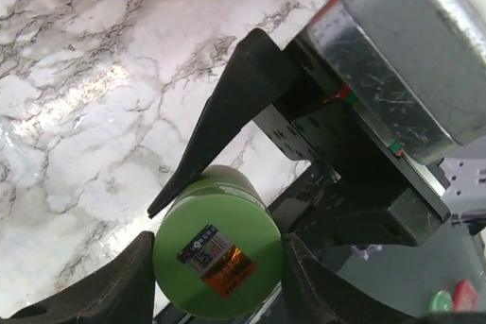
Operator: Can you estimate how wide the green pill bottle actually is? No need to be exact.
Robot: My estimate is 50 millimetres.
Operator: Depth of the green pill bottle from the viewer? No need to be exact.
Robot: Looks like 135 millimetres.
